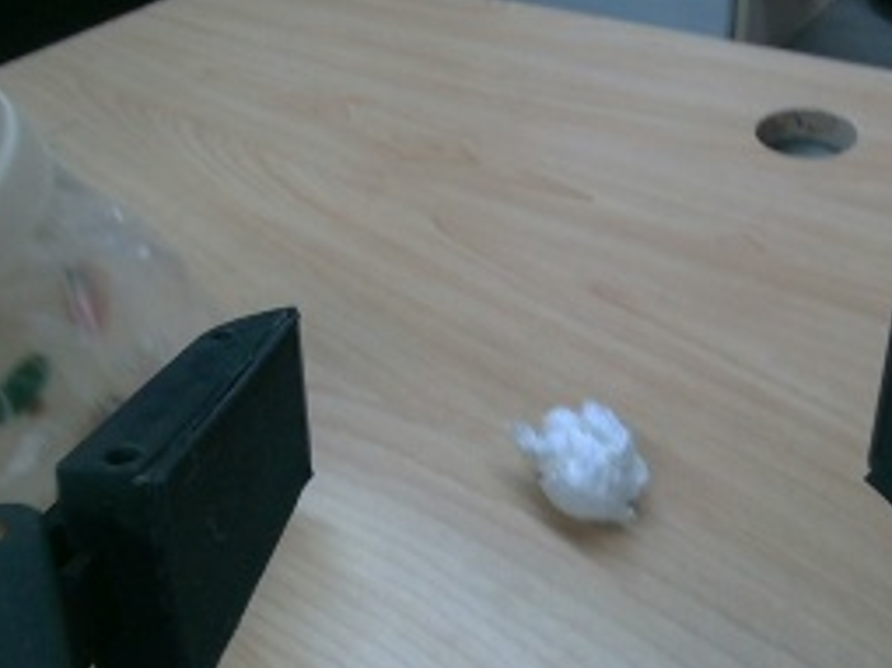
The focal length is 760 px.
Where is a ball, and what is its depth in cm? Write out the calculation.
Position in the image: (585, 463)
Edges: (557, 405), (617, 524)
Size in pixels = sqrt((617 - 557)^2 + (524 - 405)^2) = 133 px
Physical size ≈ 3.9 cm
Distance = focal length * physical size / size in pixels = 760 * 3.9 / 133 = 22.3 cm
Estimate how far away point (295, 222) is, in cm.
37.3
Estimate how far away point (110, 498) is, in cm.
6.2
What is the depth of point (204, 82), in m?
0.512
